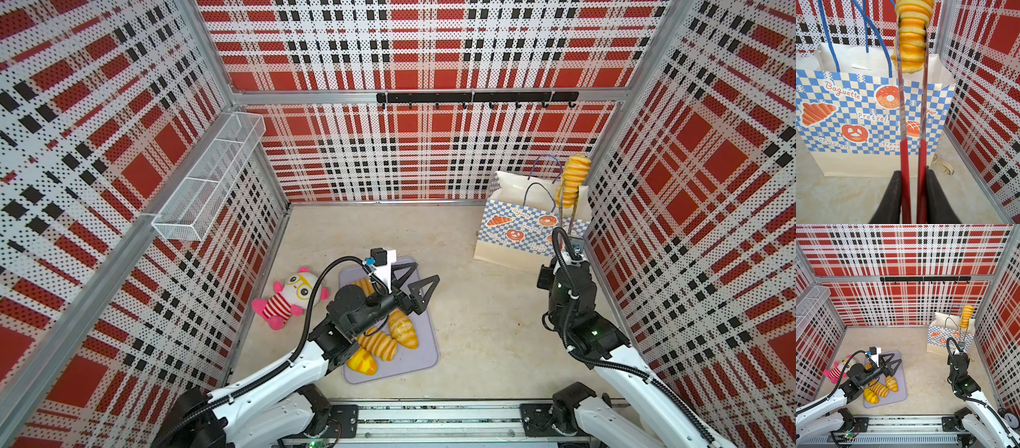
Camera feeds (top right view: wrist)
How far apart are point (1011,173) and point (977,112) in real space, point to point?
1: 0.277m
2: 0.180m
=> 2
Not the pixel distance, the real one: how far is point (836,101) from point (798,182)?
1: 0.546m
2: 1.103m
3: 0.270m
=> 3
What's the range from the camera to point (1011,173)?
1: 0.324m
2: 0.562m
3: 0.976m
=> 1
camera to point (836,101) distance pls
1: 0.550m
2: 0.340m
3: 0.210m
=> 3
